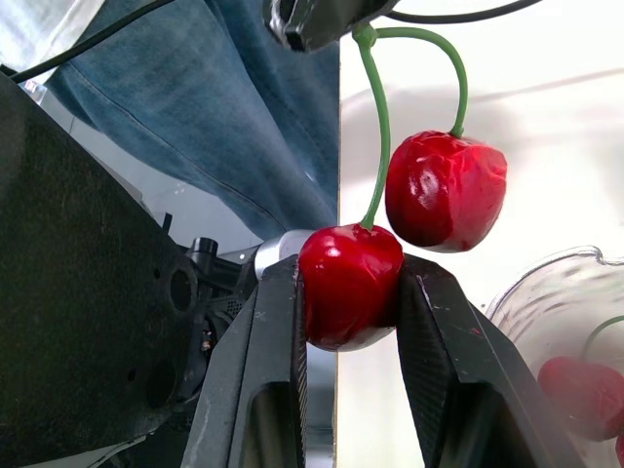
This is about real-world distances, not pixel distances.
The Euclidean distance from pixel (438,433) to pixel (136,251) measures 0.22 meters.
The Euclidean distance from pixel (465,164) to pixel (175,279) measures 0.23 meters.
The Euclidean distance from pixel (215,355) to pixel (447,373) measures 0.04 meters.
As for pixel (438,433) and pixel (465,164), the farther away is pixel (465,164).
From where the picture was taken, pixel (175,279) is about 0.27 meters away.
Measured from the camera, pixel (242,266) is 0.45 meters away.
Pixel (136,251) has a depth from the camera of 0.24 meters.
